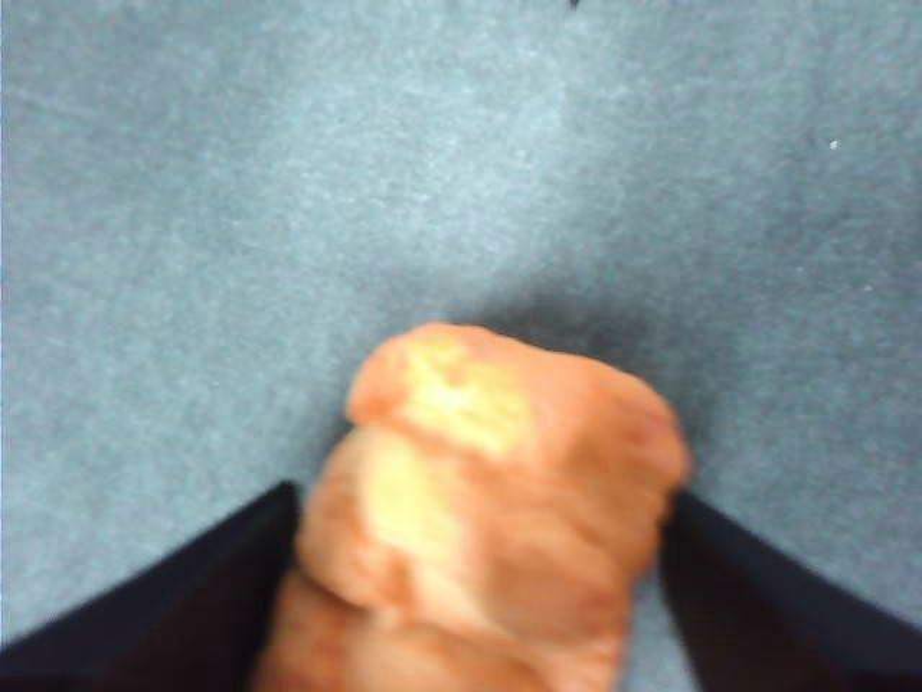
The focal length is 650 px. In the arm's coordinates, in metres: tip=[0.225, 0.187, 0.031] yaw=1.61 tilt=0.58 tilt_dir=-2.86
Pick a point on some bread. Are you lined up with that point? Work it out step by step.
Bread: at (490, 434)
Going straight down, the gripper lands at: (477, 500)
Gap right in the picture ≈ 0.005 m
Gap up in the picture ≈ 0.011 m
Picture right, in the arm's axes = (cos(yaw), sin(yaw)) = (cos(1.61), sin(1.61)) = (-0.039, 0.999)
Picture up, in the arm's axes = (-sin(yaw), cos(yaw)) = (-0.999, -0.039)
Move = gap right × picture right + gap up × picture up = 0.005 × (-0.039, 0.999) + 0.011 × (-0.999, -0.039) = (-0.011, 0.005) m
Target = tip + move = (0.225, 0.187) + (-0.011, 0.005) = (0.214, 0.192) m
Length of the move = √((-0.011)² + 0.005²) = 0.012 m
Lined up (within 0.02 m)? 0.012 < 0.02, so yes
